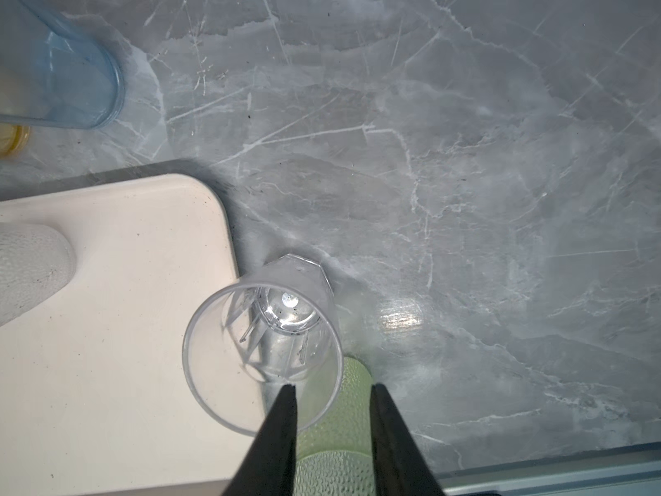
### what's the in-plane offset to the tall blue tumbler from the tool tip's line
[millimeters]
left by 155 millimeters / up by 96 millimeters

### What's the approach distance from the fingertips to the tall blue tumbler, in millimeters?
104 millimeters

